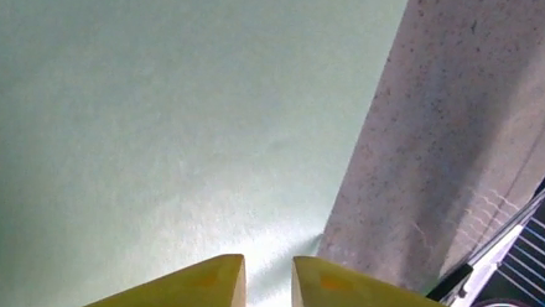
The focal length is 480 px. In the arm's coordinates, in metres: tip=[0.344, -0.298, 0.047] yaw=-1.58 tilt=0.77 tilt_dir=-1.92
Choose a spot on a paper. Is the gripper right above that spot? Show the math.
Paper: pixel (119, 129)
Going straight down, the gripper lands at: (167, 177)
Offset right in the picture ≈ -0.010 m
Offset up in the picture ≈ 0.026 m
Picture right, in the arm's axes = (cos(yaw), sin(yaw)) = (cos(-1.58), sin(-1.58)) = (-0.009, -1.000)
Picture up, in the arm's axes = (-sin(yaw), cos(yaw)) = (1.000, -0.009)
Move = offset right · picture right + offset up · picture up = -0.010 · (-0.009, -1.000) + 0.026 · (1.000, -0.009) = (0.026, 0.010) m
Target = tip + move = (0.344, -0.298) + (0.026, 0.010) = (0.370, -0.288) m
Distance to move = √(0.026² + 0.010²) = 0.028 m
Lined up (within 0.02 m)? 0.028 ≥ 0.02, so no
